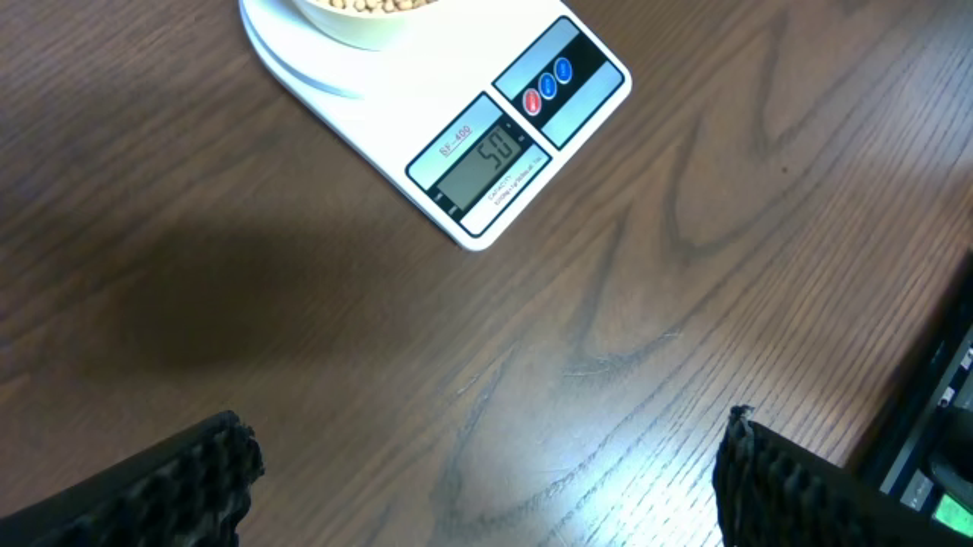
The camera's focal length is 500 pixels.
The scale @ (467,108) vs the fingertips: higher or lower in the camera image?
Higher
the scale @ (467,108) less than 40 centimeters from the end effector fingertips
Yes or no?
Yes
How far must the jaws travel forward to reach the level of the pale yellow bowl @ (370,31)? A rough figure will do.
19 centimeters
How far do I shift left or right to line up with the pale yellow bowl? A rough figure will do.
Left by 6 centimeters
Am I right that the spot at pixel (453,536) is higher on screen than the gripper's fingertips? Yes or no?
No
